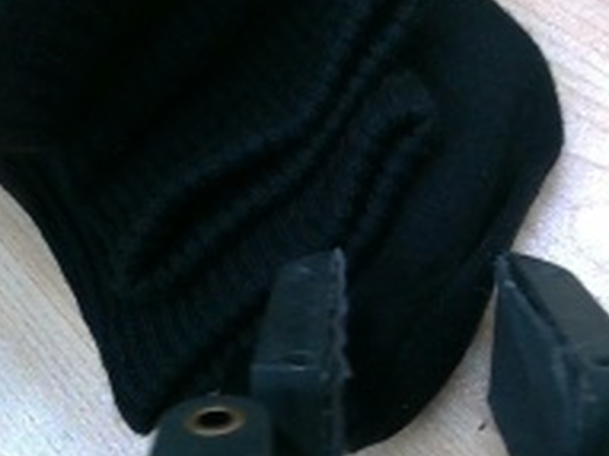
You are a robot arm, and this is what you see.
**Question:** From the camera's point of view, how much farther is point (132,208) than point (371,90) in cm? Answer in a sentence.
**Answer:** The depth offset of point (132,208) relative to point (371,90) is 2.2 cm.

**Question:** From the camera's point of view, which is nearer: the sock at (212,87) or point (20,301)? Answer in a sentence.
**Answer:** Out of the sock at (212,87) and point (20,301), closest to the camera is the sock at (212,87).

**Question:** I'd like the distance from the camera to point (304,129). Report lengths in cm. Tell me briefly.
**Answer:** Point (304,129) has a depth from the camera of 10.4 cm.

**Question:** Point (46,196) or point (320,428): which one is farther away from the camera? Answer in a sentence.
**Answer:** Checking point (46,196) against point (320,428), the farther from the camera turns out to be point (46,196).

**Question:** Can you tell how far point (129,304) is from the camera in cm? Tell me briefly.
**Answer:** Point (129,304) is at a depth of 10.9 cm.

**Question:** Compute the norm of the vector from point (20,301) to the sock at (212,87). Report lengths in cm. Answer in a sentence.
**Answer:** distance from point (20,301) to the sock at (212,87) is roughly 6.7 cm

